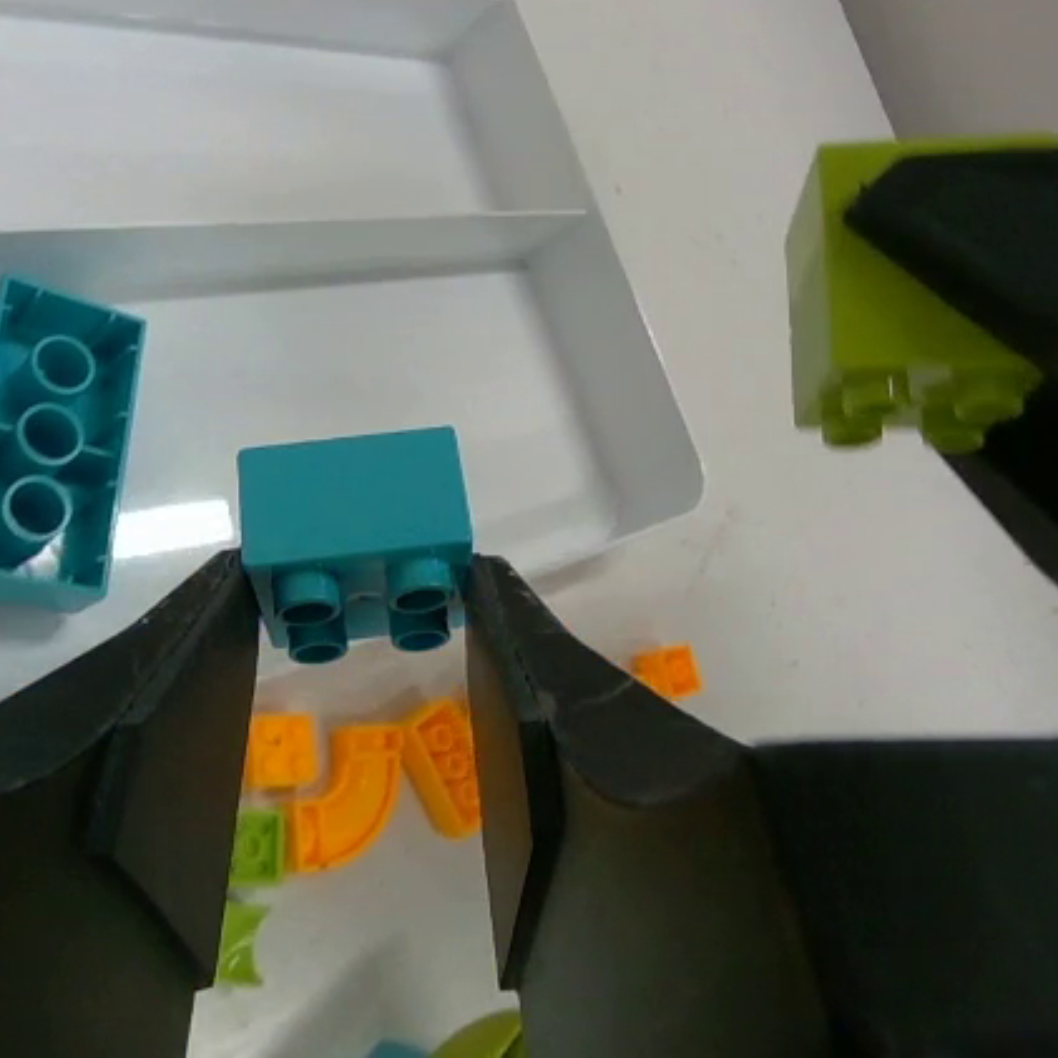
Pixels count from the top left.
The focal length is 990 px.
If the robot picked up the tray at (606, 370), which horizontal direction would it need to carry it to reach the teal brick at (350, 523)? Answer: Left.
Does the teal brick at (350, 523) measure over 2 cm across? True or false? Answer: True.
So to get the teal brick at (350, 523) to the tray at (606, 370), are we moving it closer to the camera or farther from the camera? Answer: Farther.
